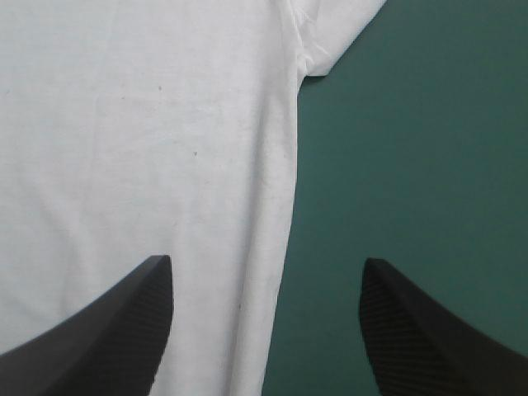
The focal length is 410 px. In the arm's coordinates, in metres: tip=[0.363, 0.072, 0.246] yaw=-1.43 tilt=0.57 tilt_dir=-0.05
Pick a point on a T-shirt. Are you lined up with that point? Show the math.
T-shirt: pixel (140, 124)
Where the gripper would land: (235, 269)
Gap right in the image ≈ -0.069 m
Gap up in the image ≈ 0.098 m
Image right, in the arm's axes = (cos(yaw), sin(yaw)) = (cos(-1.43), sin(-1.43)) = (0.140, -0.990)
Image up, in the arm's axes = (-sin(yaw), cos(yaw)) = (0.990, 0.140)
Move = gap right × image right + gap up × image up = -0.069 × (0.140, -0.990) + 0.098 × (0.990, 0.140) = (0.087, 0.082) m
Goal = tip + move = (0.363, 0.072) + (0.087, 0.082) = (0.450, 0.154) m
Length of the move = √(0.087² + 0.082²) = 0.120 m
Lined up (within 0.02 m)? 0.120 ≥ 0.02, so no
